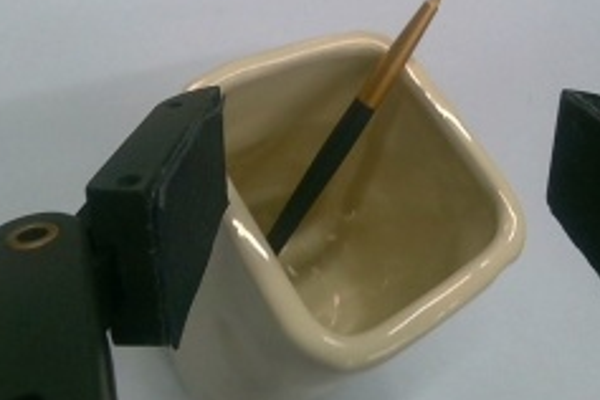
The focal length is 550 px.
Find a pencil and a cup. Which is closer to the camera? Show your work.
Pencil: pixel (358, 115), depth: about 16.1 cm
Cup: pixel (406, 239), depth: about 19.4 cm
Depths: 16.1 < 19.4
Closer to the camera: pencil
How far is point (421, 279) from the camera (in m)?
0.19
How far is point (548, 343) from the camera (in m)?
0.27
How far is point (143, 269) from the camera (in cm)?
7.2
